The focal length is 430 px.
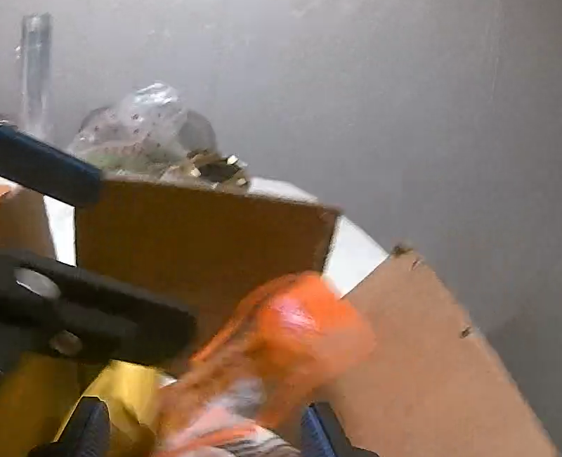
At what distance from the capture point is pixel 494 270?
5.021 ft

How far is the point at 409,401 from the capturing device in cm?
15.2

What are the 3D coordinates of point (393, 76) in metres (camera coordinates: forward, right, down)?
(1.235, 0.351, -0.463)

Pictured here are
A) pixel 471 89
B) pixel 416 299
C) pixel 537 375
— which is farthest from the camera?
pixel 471 89

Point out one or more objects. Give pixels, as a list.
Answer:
- orange bag (291, 349)

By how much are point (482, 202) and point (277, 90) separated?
792 mm

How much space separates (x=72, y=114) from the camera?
118.4 cm

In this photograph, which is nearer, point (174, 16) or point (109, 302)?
point (109, 302)

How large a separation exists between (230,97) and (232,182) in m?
0.594

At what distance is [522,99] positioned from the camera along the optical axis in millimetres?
1274

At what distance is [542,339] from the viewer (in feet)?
2.731

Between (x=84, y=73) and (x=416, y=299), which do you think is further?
(x=84, y=73)

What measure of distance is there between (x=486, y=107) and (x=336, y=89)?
1.687ft

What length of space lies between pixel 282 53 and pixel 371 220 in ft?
1.955

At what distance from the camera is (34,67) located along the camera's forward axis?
55.5 cm

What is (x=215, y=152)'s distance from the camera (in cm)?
72.3

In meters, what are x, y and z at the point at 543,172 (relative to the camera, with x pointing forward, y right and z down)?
(1.381, 0.977, -0.242)

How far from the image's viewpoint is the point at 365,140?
130.6cm
